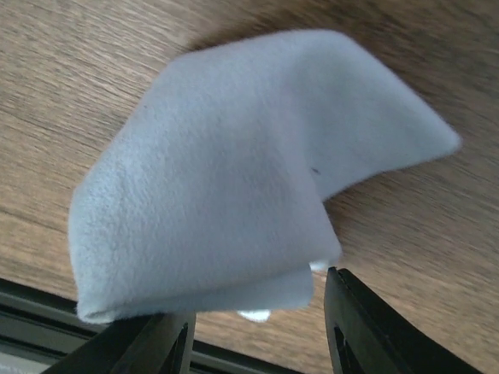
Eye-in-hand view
alignment move for the cloth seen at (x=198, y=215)?
[1] 1.3 centimetres to the left, 3.4 centimetres up [2] 1.3 centimetres to the left, 3.4 centimetres down
=> [1]
How far is the cloth from where the picture was taken?
[1] 13.6 centimetres [2] 6.7 centimetres
=> [2]
